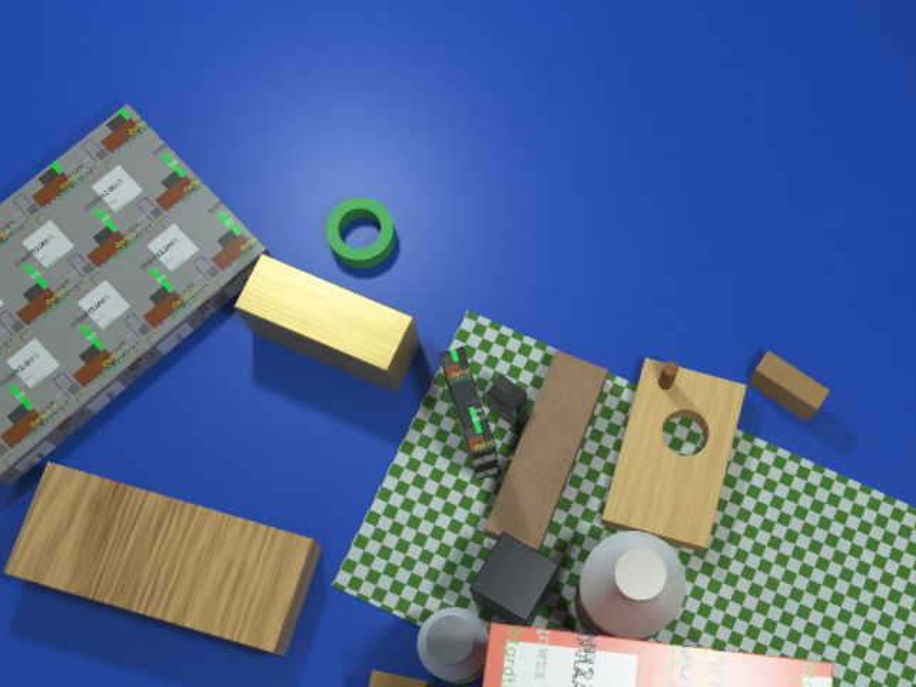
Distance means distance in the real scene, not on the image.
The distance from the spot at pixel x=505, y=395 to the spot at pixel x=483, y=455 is 0.059 m.
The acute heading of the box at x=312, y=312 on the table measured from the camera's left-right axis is 24°.
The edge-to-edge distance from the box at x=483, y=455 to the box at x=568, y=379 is 0.007 m.
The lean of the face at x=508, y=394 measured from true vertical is 89°.
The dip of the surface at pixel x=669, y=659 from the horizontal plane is 0°.
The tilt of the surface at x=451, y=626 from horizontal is 0°.
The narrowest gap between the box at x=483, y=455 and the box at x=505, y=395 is 0.007 m.
